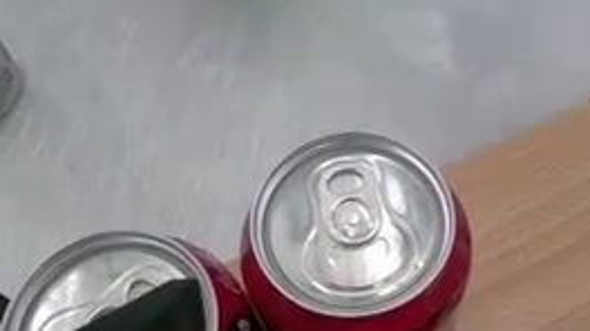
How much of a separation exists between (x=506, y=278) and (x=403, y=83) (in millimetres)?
148

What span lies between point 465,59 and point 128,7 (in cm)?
20.6

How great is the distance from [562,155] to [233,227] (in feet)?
0.551

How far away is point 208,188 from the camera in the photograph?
39.2 centimetres

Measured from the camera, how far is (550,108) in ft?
1.284

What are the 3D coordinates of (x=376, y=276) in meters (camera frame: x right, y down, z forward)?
(0.021, 0.028, 0.183)

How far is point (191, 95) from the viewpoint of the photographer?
423mm

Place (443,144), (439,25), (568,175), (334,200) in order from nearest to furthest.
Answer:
(334,200) < (568,175) < (443,144) < (439,25)

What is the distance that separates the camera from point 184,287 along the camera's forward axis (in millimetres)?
105

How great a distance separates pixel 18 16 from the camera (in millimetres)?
467

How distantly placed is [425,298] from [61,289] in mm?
94

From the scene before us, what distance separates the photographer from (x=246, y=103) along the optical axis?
0.416m

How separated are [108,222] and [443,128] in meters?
0.184

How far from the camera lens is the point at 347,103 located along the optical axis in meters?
0.409

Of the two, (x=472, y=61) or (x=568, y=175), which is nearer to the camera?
(x=568, y=175)

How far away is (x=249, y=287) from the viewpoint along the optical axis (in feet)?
0.650

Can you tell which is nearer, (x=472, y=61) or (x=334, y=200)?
(x=334, y=200)

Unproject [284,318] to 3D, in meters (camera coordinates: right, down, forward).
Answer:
(-0.002, 0.040, 0.189)

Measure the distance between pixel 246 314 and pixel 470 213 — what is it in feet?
0.498

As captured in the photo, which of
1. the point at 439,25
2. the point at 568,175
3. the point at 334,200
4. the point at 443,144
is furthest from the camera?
the point at 439,25

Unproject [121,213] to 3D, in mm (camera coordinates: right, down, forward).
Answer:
(-88, 25, 392)

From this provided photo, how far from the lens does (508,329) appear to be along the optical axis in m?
0.291

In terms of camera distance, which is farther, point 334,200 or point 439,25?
point 439,25
